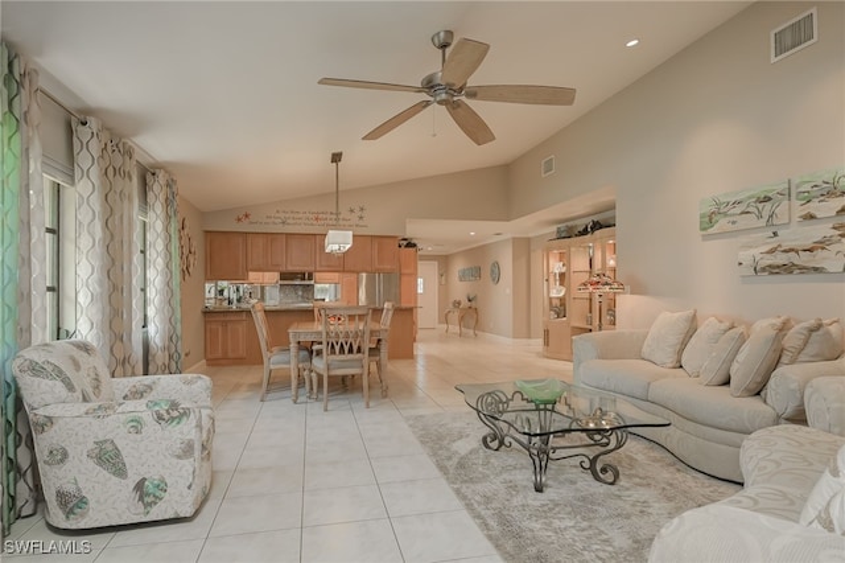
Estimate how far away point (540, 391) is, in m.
2.977
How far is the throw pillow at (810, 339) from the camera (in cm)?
272.5
